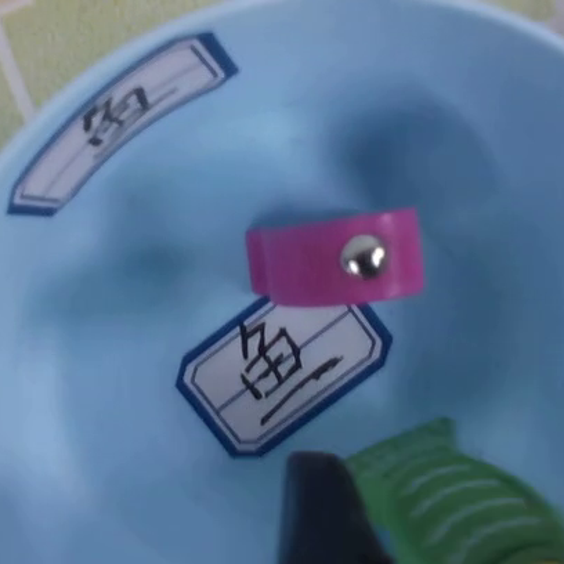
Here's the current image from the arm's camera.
less depth (the pink token vs the handwritten label) - The pink token.
the light blue bowl camera depth - 16 centimetres.
